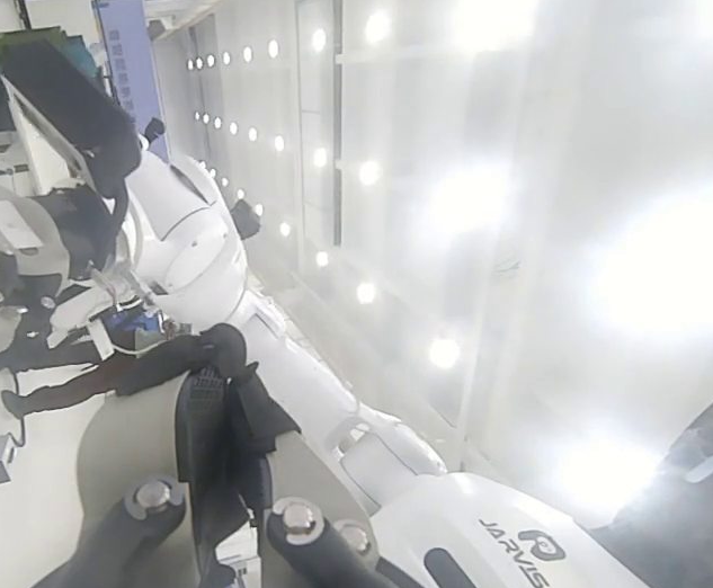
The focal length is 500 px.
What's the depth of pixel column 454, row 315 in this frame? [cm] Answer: The camera is 691.7 cm from pixel column 454, row 315.
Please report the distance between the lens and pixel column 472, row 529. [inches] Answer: Roughly 17.6 in.
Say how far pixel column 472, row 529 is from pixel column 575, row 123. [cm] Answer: Around 593.1 cm.
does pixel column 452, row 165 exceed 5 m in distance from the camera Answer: Yes.
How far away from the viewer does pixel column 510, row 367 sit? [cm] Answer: Depth: 650.3 cm.
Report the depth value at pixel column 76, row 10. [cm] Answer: Around 600.3 cm.
